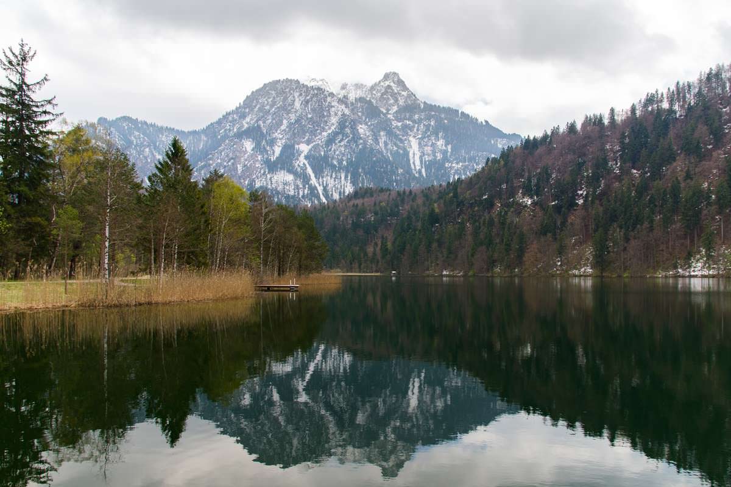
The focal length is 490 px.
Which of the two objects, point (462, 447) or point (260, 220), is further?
point (260, 220)

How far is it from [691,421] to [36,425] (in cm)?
1626

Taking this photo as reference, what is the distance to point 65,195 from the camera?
164ft

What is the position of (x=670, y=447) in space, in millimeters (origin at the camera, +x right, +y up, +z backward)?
(6951, -4643, -11180)

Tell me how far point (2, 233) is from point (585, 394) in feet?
150

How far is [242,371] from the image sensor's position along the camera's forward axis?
1816cm

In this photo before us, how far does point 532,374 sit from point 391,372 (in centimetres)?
527

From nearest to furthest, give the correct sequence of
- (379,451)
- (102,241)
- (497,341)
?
(379,451), (497,341), (102,241)

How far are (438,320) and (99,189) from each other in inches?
1098

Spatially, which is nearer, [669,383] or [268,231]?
[669,383]

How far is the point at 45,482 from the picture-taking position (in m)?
8.77

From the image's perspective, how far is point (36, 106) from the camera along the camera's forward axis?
45812 mm

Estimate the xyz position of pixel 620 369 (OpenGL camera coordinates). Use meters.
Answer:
(9.86, -4.85, -19.00)

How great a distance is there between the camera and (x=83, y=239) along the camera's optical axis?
49.0m

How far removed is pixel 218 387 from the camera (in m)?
15.7

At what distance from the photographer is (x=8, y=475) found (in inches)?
348

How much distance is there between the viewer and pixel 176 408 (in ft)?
44.5

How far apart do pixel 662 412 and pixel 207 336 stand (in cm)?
1987

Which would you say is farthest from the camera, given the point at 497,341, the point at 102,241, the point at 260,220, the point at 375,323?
the point at 260,220

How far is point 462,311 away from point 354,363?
74.1ft

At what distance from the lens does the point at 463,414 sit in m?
13.9

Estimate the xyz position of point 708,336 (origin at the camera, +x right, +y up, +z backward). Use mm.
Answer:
(18655, -5041, -26750)

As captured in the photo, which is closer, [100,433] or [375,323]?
[100,433]
